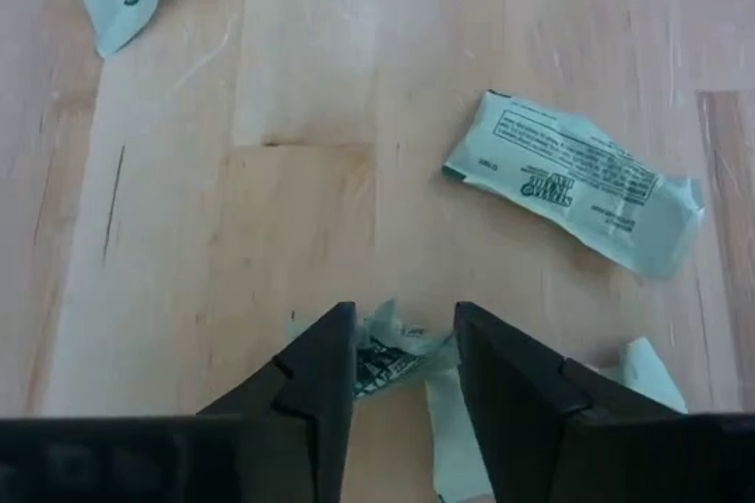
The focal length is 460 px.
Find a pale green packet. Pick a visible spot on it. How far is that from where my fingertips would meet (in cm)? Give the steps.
Where the fingertips would meet: at (415, 326), depth: about 10.9 cm
Pale green packet: at (534, 154), depth: about 12.0 cm
Ahead = object depth - fingertip depth = 12.0 - 10.9 = 1.1 cm
Right of the fingertips: about 3.2 cm
Down from the fingertips: about -4.3 cm
Straight-line distance = sqrt(ahead^2 + right^2 + down^2) = sqrt(1.1^2 + 3.2^2 + (-4.3)^2) = 5.5 cm
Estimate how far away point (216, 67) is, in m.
0.141
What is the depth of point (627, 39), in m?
0.128
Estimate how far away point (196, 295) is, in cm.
12.5
